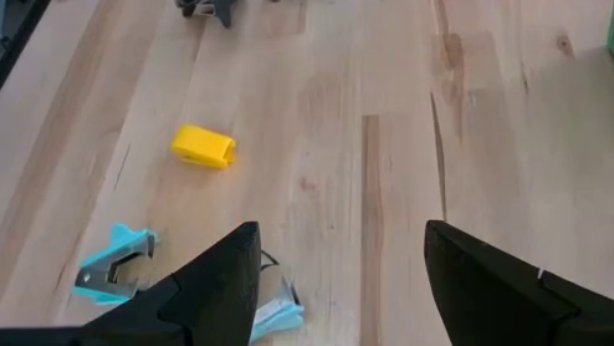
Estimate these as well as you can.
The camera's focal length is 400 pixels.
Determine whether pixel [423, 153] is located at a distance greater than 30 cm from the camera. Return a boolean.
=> false
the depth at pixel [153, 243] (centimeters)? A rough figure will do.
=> 23 cm
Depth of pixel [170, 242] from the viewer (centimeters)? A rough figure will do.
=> 24 cm
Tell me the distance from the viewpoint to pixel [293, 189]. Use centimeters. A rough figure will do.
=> 24 cm
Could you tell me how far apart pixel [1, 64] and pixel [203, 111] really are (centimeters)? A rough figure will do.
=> 23 cm
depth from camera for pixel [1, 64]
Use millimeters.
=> 376 mm
